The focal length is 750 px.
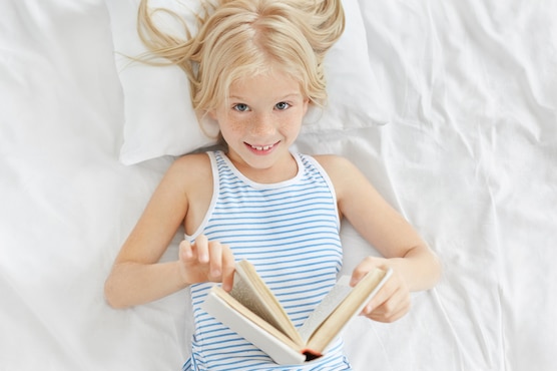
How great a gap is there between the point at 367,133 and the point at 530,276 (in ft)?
1.40

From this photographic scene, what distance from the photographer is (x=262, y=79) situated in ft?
4.23

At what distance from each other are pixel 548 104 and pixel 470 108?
0.16 meters

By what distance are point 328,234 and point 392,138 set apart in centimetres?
28

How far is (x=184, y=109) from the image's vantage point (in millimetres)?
1422

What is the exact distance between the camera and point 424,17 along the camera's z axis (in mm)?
1614

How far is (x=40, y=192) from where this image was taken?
1.44m

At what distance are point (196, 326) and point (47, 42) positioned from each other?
66cm

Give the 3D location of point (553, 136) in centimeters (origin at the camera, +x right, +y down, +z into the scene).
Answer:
(57, -10, 154)

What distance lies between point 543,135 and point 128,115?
844mm

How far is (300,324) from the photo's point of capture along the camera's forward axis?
1.34m

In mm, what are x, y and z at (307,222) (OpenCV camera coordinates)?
(53, 68, 1409)

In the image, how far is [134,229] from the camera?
1.38 m

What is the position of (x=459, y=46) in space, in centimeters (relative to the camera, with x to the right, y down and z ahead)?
(39, -30, 161)

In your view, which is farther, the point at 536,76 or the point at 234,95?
the point at 536,76

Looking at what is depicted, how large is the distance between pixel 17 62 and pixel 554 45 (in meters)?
1.12

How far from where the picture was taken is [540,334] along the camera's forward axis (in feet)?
4.52

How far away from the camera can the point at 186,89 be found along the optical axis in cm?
142

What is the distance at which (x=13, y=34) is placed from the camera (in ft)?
5.07
